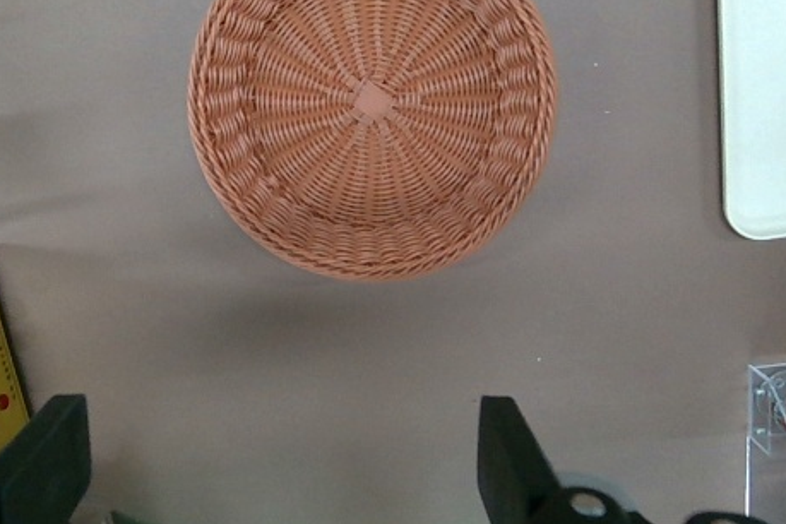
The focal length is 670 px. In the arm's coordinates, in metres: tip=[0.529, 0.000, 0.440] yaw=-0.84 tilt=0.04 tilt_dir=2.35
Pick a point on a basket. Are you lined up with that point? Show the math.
Basket: at (372, 93)
Spot straight below the gripper: (342, 172)
Error right in the image ≈ 0.026 m
Error up in the image ≈ 0.068 m
Image right, in the arm's axes = (cos(yaw), sin(yaw)) = (cos(-0.84), sin(-0.84)) = (0.667, -0.745)
Image up, in the arm's axes = (-sin(yaw), cos(yaw)) = (0.745, 0.667)
Move = error right × image right + error up × image up = 0.026 × (0.667, -0.745) + 0.068 × (0.745, 0.667) = (0.068, 0.026) m
Goal = tip + move = (0.529, 0.000) + (0.068, 0.026) = (0.597, 0.026) m
Length of the move = √(0.068² + 0.026²) = 0.073 m
Lined up (within 0.02 m)? 0.073 ≥ 0.02, so no
